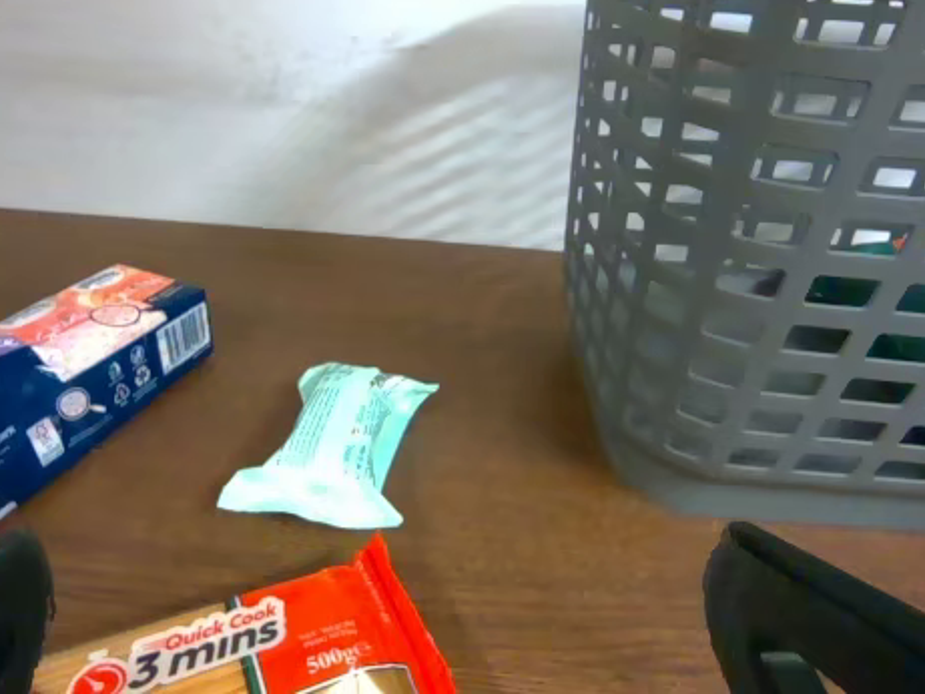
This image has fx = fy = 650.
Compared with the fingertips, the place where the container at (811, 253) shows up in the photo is higher.
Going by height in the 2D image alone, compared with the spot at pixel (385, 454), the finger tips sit lower.
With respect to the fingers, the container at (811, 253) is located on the right.
